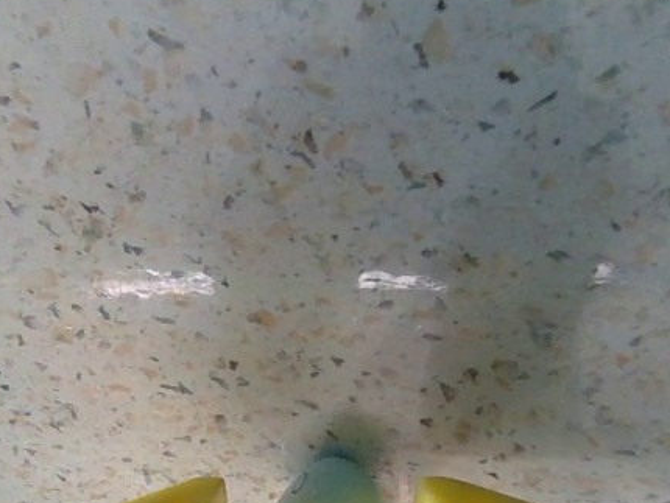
Operator: Estimate how far point 359,301 lies from point 321,248 in the physical scene. Answer in cm.
Robot: 1.0 cm.
Operator: Check if point 69,291 is closer to camera than point 585,120.
(A) Yes (B) No
Robot: B
Operator: If you measured straight from point 585,120 to point 572,97 with a ruler, what would you get, in cm?
Robot: 0.3 cm.
Operator: At what distance from the camera does point 321,248 appear?
(A) 14.6 cm (B) 8.4 cm
Robot: B
Operator: Which is the closer of the two, point 359,301 or point 147,441?
(A) point 359,301 (B) point 147,441
Robot: A
Operator: please estimate depth for point 572,97
(A) 3.9 cm (B) 7.0 cm (C) 23.2 cm (D) 12.7 cm
Robot: B
Operator: What depth would a depth sensor at the camera report for point 666,309?
(A) 8.1 cm (B) 4.0 cm (C) 2.0 cm
Robot: A
